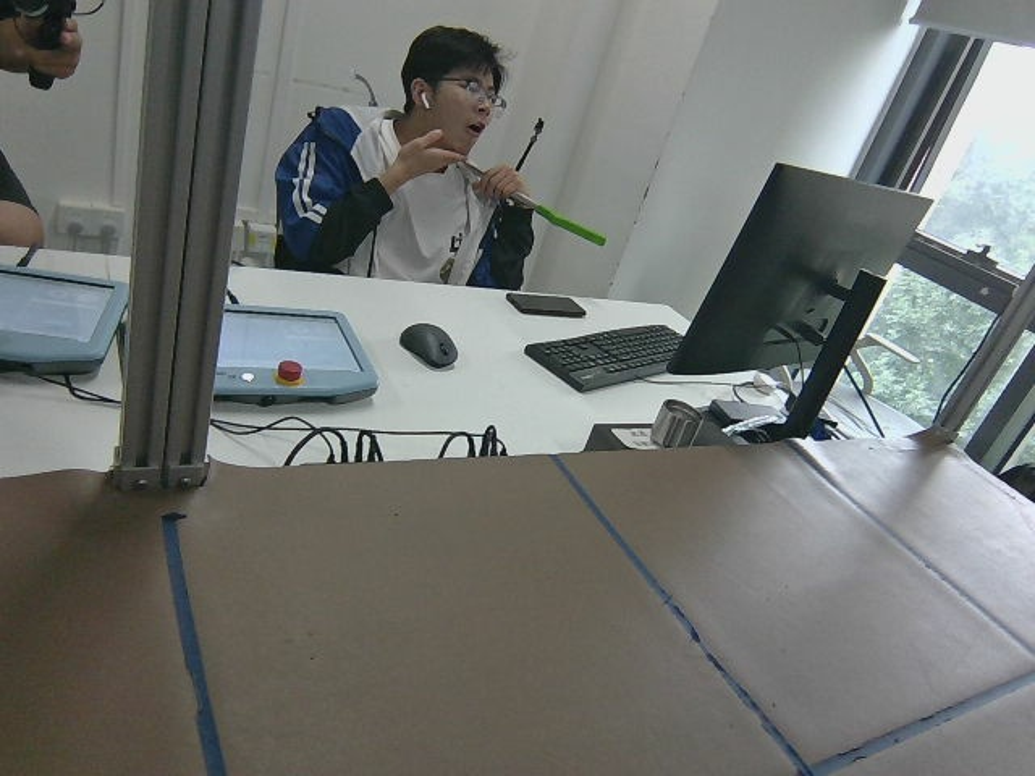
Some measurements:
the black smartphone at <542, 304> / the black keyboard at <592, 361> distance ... 13.0 cm
